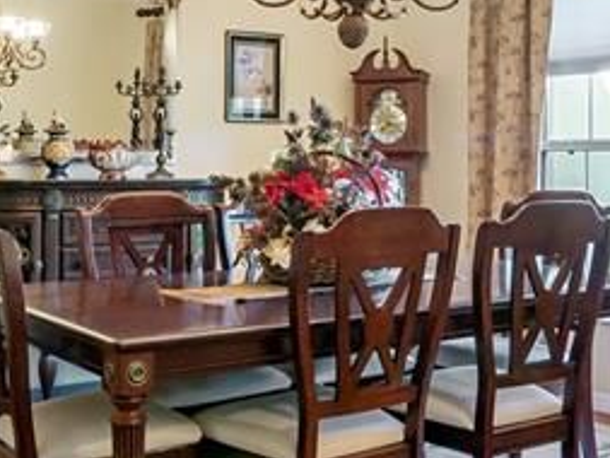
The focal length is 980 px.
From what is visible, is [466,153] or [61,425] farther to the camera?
[466,153]

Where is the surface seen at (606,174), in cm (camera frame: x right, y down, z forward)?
(138, -25, 458)

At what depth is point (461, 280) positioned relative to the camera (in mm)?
3185

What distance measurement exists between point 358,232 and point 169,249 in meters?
1.42

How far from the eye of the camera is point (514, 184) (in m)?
4.65

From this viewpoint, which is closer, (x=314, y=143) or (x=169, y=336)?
(x=169, y=336)

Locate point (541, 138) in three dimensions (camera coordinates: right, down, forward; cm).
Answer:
(109, -42, 461)

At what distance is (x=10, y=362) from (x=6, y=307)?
0.12m

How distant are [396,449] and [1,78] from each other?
264cm

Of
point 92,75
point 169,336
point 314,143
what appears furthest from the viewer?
point 92,75

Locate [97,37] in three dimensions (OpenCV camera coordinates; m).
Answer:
(-0.96, -0.89, 4.49)

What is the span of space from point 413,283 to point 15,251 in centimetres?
93

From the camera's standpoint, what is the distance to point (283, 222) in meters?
2.79

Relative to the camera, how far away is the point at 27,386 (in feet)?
7.13

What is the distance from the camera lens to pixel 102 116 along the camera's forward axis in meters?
4.52

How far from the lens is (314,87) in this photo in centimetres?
530

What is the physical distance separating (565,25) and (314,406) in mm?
2962

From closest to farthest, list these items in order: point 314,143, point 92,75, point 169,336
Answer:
point 169,336 < point 314,143 < point 92,75

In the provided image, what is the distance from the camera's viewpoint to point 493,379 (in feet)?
8.38

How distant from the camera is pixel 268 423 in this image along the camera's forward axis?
2.42 m

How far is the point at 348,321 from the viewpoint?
7.44 feet

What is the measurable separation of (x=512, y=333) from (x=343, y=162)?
27.0 inches

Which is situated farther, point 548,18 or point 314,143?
point 548,18
